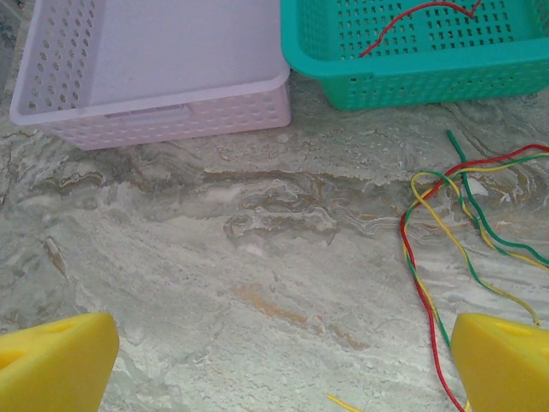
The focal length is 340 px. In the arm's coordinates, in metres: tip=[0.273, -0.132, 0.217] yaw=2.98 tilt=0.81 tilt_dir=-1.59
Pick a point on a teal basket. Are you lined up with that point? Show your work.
Teal basket: pixel (441, 55)
Where the gripper would land, going straight down: (318, 330)
Gap right in the image ≈ 0.092 m
Gap up in the image ≈ 0.169 m
Image right, in the arm's axes = (cos(yaw), sin(yaw)) = (cos(2.98), sin(2.98)) = (-0.987, 0.161)
Image up, in the arm's axes = (-sin(yaw), cos(yaw)) = (-0.161, -0.987)
Move = gap right * image right + gap up * image up = 0.092 * (-0.987, 0.161) + 0.169 * (-0.161, -0.987) = (-0.118, -0.152) m
Goal = tip + move = (0.273, -0.132) + (-0.118, -0.152) = (0.155, -0.284) m
Distance to move = sqrt((-0.118)^2 + (-0.152)^2) = 0.192 m
Lined up (within 0.02 m)? 0.192 >= 0.02, so no
